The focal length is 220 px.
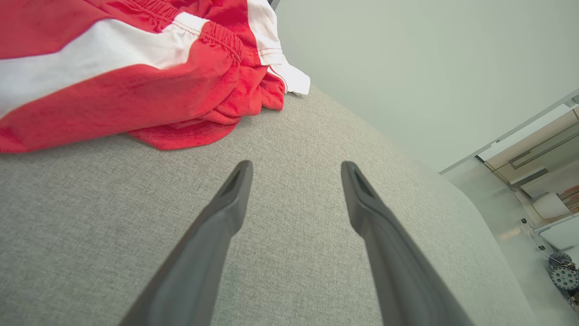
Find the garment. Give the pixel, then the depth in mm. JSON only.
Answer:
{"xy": [135, 90], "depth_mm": 131}

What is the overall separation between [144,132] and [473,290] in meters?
0.458

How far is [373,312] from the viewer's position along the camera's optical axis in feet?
0.652

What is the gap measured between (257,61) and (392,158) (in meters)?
0.305

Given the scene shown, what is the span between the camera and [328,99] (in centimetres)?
42.8

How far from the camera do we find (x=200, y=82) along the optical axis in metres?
0.155

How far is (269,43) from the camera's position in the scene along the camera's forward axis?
0.236 meters

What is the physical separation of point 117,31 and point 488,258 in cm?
62.0

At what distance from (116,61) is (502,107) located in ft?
3.420

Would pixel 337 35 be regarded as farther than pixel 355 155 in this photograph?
Yes

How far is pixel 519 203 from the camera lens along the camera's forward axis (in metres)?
3.028

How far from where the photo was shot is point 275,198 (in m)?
0.202

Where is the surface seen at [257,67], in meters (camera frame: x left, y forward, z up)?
(0.034, 0.238, 0.095)

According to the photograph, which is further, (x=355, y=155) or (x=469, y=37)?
(x=469, y=37)

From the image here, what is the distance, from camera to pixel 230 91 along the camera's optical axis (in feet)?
0.622

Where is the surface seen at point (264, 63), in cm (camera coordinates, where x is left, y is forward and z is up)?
(2.6, 23.6, 9.8)

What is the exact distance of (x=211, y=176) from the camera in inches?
7.11

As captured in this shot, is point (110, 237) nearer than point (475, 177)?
Yes
